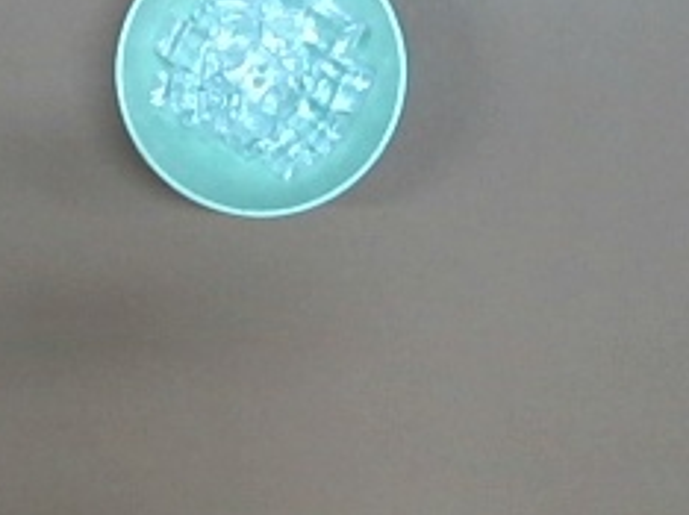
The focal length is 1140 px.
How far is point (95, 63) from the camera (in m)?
0.580
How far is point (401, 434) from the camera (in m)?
0.609
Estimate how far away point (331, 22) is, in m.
0.550
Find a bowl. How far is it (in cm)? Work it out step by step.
Pixel: (263, 42)
Endpoints: (116, 72), (404, 72)
Size in pixels = 404 - 116 = 288 px
Real size ≈ 13.5 cm
Distance = focal length · real size / size in pixels = 1140 · 13.5 / 288 = 53.4 cm
